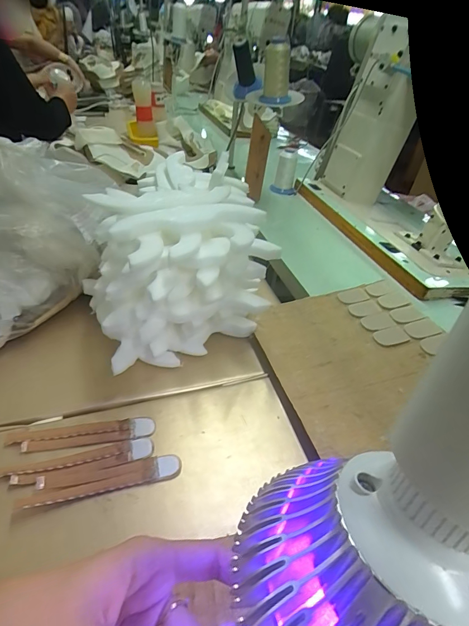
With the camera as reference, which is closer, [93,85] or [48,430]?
[48,430]

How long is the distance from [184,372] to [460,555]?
433 mm

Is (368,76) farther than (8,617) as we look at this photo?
Yes

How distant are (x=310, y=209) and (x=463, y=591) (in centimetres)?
96.6

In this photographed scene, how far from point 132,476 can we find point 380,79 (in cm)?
88.2

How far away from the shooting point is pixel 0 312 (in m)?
0.466

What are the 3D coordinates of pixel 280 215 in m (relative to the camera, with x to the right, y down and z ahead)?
(0.127, -0.271, 0.996)

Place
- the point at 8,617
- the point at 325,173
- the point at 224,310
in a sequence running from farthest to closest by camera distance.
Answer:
the point at 325,173
the point at 224,310
the point at 8,617

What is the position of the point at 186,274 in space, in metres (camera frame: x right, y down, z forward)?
(-0.062, -0.050, 0.466)

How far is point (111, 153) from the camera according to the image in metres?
0.771

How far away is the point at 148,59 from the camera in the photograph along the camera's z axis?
4.381 feet

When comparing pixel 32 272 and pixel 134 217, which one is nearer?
pixel 134 217

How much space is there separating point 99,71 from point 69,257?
1391 mm

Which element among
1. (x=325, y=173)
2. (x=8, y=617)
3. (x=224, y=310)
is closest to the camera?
(x=8, y=617)

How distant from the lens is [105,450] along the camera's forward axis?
39.1 centimetres

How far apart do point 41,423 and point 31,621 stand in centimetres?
29.8

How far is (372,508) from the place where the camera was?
9.5 centimetres

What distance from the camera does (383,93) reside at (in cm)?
77.6

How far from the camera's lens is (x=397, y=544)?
0.087 m

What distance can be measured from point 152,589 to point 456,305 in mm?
652

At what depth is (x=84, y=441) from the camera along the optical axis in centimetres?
39.9

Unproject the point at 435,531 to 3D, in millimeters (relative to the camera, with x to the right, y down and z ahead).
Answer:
(47, 52, 85)

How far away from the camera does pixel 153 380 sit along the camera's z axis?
0.483 metres
